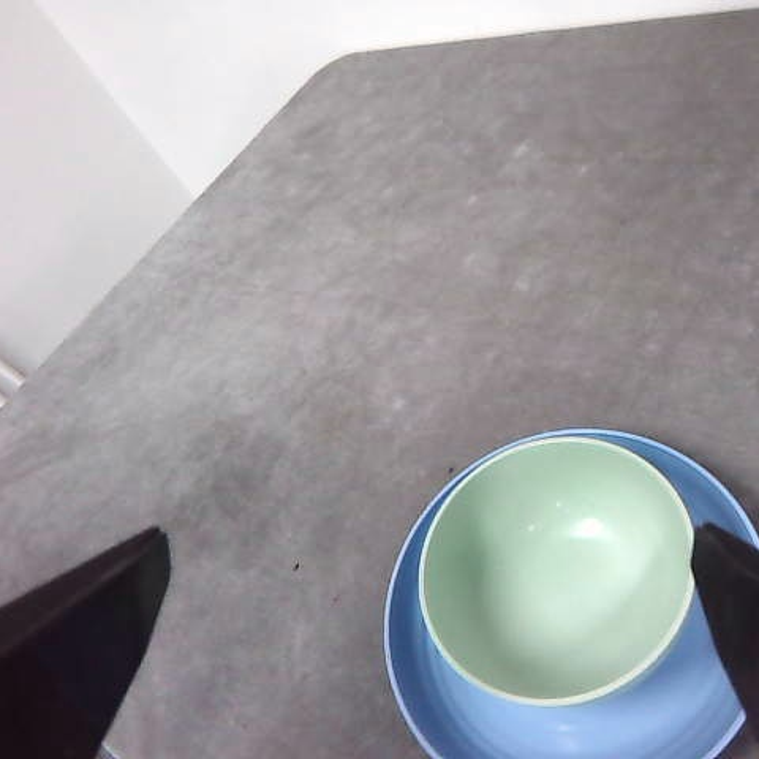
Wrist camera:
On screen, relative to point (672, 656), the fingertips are higher.
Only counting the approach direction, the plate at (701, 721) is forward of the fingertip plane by 14.1 centimeters.
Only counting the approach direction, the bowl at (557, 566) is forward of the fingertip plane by 22.7 centimeters.
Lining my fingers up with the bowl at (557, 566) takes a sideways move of 7.0 centimeters right.
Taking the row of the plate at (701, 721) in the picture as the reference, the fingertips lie above it.
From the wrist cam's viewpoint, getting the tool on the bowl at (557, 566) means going down.
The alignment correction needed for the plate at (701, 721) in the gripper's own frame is 12.2 centimeters right and 19.1 centimeters down.
